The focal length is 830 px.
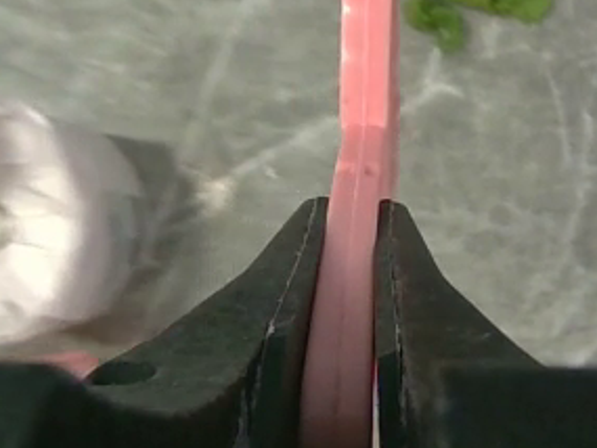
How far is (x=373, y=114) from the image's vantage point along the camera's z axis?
6.09 inches

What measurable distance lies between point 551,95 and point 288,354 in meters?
0.415

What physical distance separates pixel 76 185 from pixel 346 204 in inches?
10.60

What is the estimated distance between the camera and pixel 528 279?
462mm

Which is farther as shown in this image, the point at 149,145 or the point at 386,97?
the point at 149,145

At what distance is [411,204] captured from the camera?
470mm

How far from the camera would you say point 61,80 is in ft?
1.631

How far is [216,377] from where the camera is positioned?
75 mm

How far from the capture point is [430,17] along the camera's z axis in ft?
1.528

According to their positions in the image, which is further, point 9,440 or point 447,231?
point 447,231

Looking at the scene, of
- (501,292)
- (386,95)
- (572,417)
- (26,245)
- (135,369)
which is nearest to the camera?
(572,417)

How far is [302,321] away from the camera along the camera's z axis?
0.092 metres

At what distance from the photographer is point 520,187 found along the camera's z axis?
1.518 ft

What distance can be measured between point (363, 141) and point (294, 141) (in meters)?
0.329

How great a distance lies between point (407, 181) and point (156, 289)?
15.6 centimetres

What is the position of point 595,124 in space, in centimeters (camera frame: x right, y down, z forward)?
(17.1, -5.7, 45.8)

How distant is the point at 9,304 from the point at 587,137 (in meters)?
0.313

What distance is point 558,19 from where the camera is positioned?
46.1 cm

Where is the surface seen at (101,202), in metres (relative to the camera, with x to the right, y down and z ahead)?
(-0.091, -0.011, 0.397)

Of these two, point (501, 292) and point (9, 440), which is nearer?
point (9, 440)

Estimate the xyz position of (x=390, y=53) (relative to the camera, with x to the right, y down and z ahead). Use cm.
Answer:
(1.8, -3.3, 15.7)

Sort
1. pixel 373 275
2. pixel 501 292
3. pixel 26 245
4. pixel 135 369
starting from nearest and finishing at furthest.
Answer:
1. pixel 135 369
2. pixel 373 275
3. pixel 26 245
4. pixel 501 292

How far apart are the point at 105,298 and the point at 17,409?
0.410 metres
